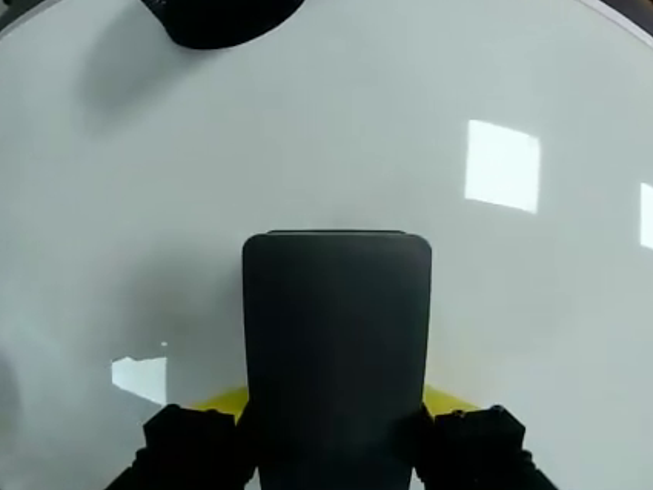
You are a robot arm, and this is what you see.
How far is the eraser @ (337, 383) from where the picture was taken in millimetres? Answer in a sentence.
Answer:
In camera coordinates, the eraser @ (337, 383) has a depth of 81 mm.
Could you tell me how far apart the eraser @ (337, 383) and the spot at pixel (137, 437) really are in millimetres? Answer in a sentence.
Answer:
A straight line from the eraser @ (337, 383) to the spot at pixel (137, 437) would be 135 mm long.
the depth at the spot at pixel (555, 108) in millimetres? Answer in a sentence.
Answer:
The camera sees the spot at pixel (555, 108) at a depth of 117 mm.
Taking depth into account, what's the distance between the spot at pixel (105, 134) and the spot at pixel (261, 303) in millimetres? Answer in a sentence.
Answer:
The distance separating the spot at pixel (105, 134) and the spot at pixel (261, 303) is roughly 136 mm.
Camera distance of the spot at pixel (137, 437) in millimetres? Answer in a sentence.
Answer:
In this image, the depth of the spot at pixel (137, 437) is roughly 131 mm.
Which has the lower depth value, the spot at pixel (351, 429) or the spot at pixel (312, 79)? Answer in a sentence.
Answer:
Of the spot at pixel (351, 429) and the spot at pixel (312, 79), nearest the camera position is the spot at pixel (351, 429).
